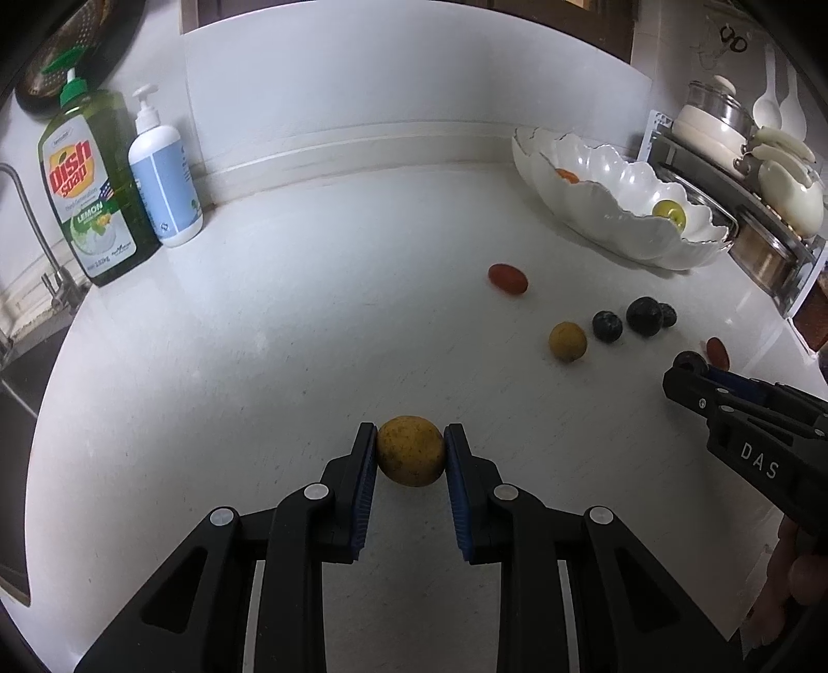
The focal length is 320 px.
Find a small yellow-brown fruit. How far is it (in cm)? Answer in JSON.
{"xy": [410, 452], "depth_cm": 9.9}
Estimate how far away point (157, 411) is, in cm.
14.4
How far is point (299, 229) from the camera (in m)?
0.262
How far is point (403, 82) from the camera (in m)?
0.289
